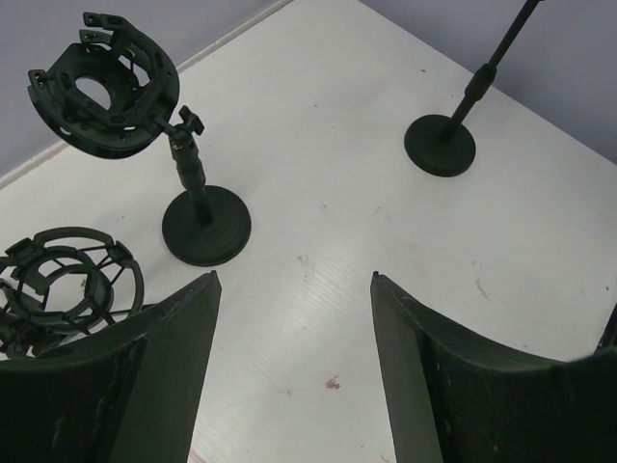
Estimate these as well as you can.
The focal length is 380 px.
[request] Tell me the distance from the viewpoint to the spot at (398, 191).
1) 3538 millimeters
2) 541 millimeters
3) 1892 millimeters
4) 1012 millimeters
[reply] 2
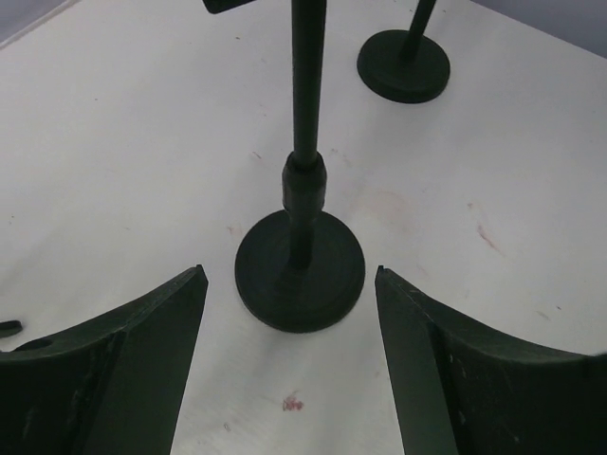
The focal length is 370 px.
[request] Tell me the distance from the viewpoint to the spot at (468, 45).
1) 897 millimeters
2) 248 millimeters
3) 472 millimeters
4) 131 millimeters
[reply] 3
